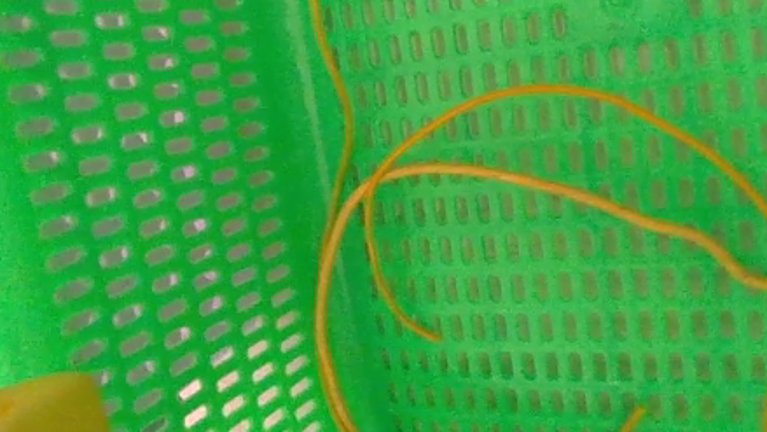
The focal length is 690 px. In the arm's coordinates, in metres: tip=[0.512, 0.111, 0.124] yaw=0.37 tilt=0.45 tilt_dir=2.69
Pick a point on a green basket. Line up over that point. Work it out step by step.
Green basket: at (28, 76)
Spot straight below the gripper: (546, 229)
Gap right in the image ≈ -0.096 m
Gap up in the image ≈ 0.045 m
Image right, in the arm's axes = (cos(yaw), sin(yaw)) = (cos(0.37), sin(0.37)) = (0.932, 0.362)
Image up, in the arm's axes = (-sin(yaw), cos(yaw)) = (-0.362, 0.932)
Move = gap right × image right + gap up × image up = -0.096 × (0.932, 0.362) + 0.045 × (-0.362, 0.932) = (-0.106, 0.007) m
New position = tip + move = (0.512, 0.111) + (-0.106, 0.007) = (0.406, 0.118) m
Distance to move = √((-0.106)² + 0.007²) = 0.106 m
Lined up before moving (within 0.02 m)? 0.106 ≥ 0.02, so no
